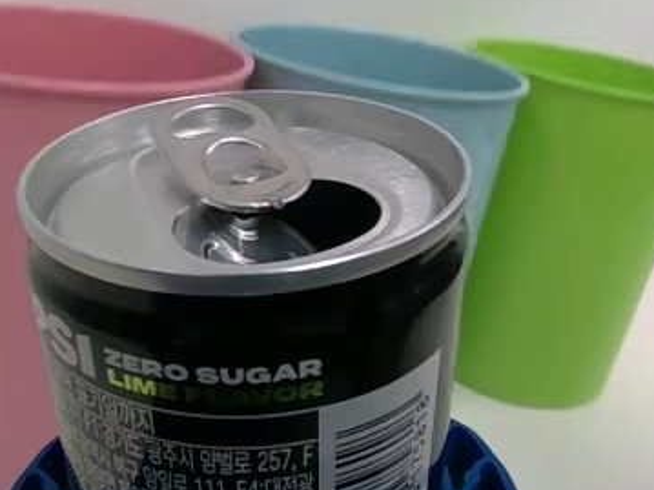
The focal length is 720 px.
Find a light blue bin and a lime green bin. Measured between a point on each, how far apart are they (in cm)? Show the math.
Light blue bin: at (481, 104), depth ~ 34.1 cm
Lime green bin: at (591, 181), depth ~ 42.7 cm
Difference in the image plane ~ 9.8 cm
Depth difference = 42.7 - 34.1 = 8.6 cm
Distance = sqrt(difference in the image plane**2 + depth difference**2) = sqrt(9.8**2 + 8.6**2) = 13.0 cm
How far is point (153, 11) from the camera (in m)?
0.434
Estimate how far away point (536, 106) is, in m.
0.425
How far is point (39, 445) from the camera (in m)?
0.324
